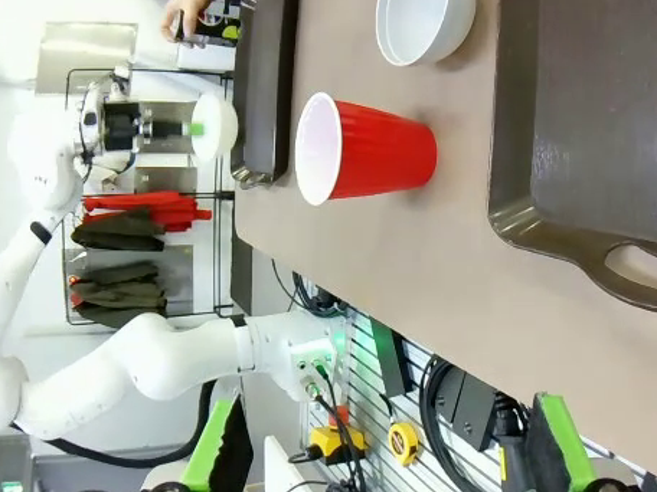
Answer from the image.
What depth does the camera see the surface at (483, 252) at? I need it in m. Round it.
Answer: Around 0.41 m.
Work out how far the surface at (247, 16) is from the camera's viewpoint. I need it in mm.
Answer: Maybe 1003 mm.
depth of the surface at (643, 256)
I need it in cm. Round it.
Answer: Maybe 27 cm.
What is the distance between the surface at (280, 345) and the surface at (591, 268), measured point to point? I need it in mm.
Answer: Looks like 757 mm.
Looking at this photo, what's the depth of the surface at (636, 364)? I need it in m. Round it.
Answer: 0.28 m or so.
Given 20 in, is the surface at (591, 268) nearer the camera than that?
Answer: Yes.
